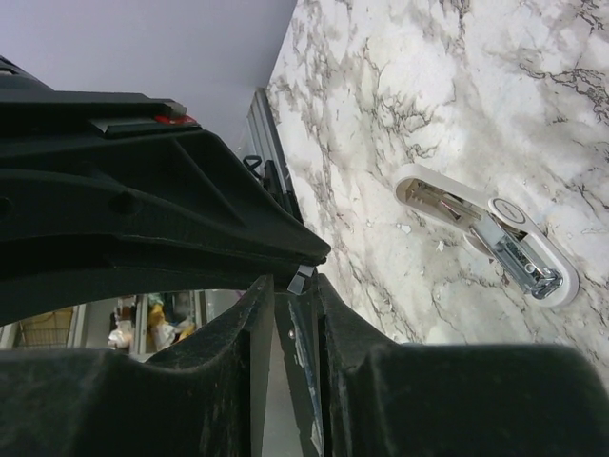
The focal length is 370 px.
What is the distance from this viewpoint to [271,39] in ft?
2.165

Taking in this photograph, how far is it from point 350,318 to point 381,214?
0.261 metres

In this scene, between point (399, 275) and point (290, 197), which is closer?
point (399, 275)

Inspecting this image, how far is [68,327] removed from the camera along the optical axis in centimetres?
189.5

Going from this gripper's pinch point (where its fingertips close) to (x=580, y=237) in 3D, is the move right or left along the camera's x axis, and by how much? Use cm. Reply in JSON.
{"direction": "right", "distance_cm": 14.8}

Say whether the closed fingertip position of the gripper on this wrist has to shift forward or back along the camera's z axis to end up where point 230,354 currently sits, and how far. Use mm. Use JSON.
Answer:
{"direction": "back", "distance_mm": 69}

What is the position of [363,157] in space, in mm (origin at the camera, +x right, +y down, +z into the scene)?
(57, -75, 379)

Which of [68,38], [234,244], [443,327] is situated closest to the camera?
[234,244]

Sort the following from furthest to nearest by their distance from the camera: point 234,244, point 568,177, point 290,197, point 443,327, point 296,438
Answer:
point 290,197
point 296,438
point 443,327
point 568,177
point 234,244

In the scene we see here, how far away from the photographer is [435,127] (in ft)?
0.953

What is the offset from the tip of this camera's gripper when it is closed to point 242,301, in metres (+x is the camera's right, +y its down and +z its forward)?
(-0.013, 0.001, -0.039)

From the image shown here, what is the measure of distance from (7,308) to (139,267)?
41mm

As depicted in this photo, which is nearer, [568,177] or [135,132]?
[135,132]

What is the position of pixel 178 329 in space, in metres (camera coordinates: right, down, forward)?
(-0.755, 0.577, 2.175)

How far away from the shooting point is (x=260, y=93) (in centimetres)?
71.4

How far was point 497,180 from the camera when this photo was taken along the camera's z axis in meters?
0.238

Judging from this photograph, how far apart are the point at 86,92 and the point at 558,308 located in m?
0.247

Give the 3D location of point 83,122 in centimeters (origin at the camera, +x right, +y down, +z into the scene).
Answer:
(-8.3, -4.0, 13.6)

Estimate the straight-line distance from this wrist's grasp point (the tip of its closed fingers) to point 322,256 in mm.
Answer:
15

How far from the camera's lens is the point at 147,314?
2.166 meters

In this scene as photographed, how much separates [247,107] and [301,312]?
1.521ft

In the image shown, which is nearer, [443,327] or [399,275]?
[443,327]

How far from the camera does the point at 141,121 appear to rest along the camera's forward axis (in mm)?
151

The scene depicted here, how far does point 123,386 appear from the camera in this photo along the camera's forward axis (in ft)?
0.136

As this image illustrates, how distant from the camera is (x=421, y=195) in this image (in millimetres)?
217

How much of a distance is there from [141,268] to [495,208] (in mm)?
185

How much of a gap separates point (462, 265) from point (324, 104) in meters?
0.289
